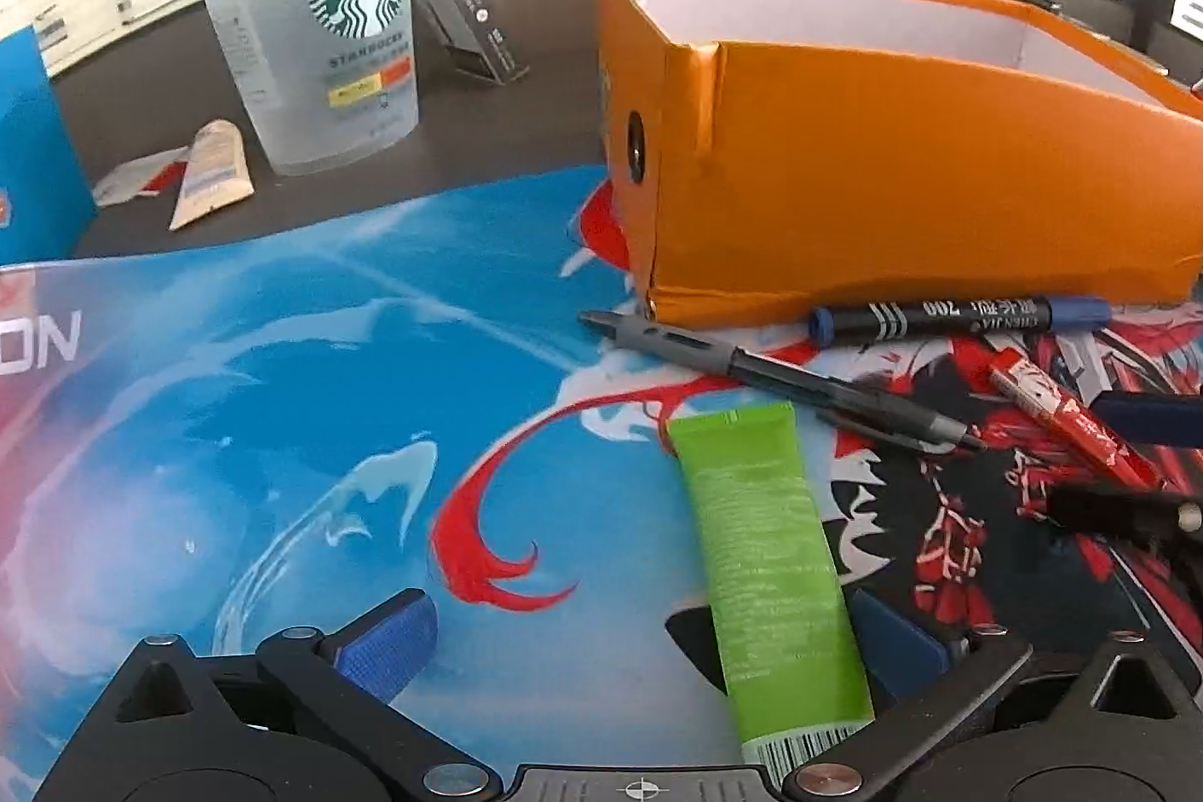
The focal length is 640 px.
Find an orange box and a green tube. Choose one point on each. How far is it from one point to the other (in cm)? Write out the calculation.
Orange box: pixel (815, 133), depth ≈ 16.3 cm
Green tube: pixel (787, 645), depth ≈ 13.4 cm
Gap across the image ≈ 13.5 cm
Depth gap = 16.3 - 13.4 = 2.9 cm
Total distance = √(gap across the image² + depth gap²) = √(13.5² + 2.9²) = 13.8 cm
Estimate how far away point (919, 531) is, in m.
0.17
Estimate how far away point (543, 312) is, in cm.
22.9
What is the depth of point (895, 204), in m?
0.18
